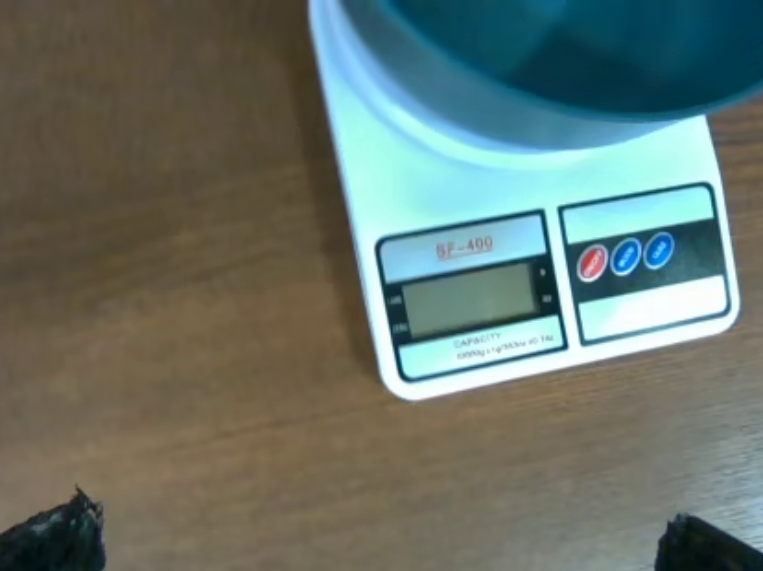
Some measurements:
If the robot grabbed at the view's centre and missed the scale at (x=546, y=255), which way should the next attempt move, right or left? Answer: right
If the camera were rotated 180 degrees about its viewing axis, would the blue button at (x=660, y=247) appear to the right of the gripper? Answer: no
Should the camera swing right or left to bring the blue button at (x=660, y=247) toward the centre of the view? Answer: right
